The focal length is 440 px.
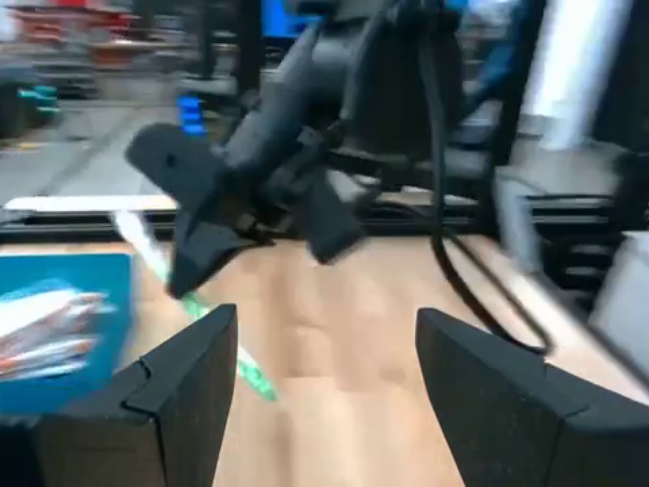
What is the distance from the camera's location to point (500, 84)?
585 millimetres

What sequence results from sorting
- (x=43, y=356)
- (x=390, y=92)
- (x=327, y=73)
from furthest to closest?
1. (x=43, y=356)
2. (x=327, y=73)
3. (x=390, y=92)

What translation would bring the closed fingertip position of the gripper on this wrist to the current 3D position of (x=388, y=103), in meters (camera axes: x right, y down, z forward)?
(0.030, -0.088, 0.107)

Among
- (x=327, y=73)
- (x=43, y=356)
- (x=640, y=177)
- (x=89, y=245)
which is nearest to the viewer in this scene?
(x=327, y=73)

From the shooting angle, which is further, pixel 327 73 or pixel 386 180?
pixel 386 180

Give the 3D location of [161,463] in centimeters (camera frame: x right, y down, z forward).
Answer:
(-2.3, 3.1, 5.8)

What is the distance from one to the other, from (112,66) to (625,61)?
14.656ft

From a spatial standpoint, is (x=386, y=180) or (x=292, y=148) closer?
(x=292, y=148)

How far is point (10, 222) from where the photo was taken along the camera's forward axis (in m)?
0.600

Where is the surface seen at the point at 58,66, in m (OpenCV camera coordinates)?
(-2.496, -1.661, 3.904)

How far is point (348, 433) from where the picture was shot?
345 mm

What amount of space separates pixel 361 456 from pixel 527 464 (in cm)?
28.9

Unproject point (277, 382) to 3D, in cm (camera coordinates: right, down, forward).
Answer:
(-4.2, 12.4, 38.9)

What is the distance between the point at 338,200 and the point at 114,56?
4666mm

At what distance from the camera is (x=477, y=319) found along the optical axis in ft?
1.608

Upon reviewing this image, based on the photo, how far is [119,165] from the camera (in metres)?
3.375

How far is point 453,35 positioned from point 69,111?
4.924 meters

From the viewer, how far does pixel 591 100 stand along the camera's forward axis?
12.265 ft

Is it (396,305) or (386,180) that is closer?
(396,305)

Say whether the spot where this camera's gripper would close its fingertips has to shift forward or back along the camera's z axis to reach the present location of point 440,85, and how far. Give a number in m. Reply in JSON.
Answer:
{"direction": "forward", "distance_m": 0.107}

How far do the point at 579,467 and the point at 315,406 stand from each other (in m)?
0.330

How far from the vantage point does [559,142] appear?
12.867 ft

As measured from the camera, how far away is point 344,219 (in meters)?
0.271

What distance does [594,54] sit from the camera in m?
3.593

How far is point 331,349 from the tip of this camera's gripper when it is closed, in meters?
0.334

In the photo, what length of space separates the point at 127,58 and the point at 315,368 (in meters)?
4.588

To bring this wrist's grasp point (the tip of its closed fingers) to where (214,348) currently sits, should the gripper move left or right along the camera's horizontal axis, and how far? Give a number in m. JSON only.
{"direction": "left", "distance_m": 0.022}
